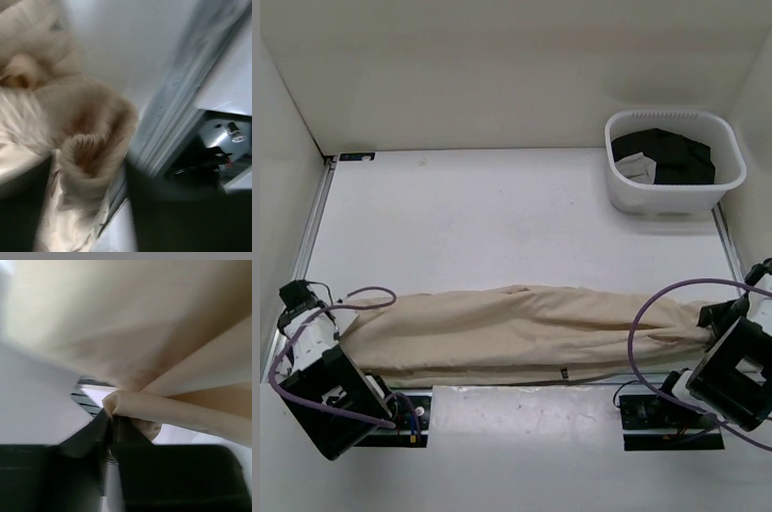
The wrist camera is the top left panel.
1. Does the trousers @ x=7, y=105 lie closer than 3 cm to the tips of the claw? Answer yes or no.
No
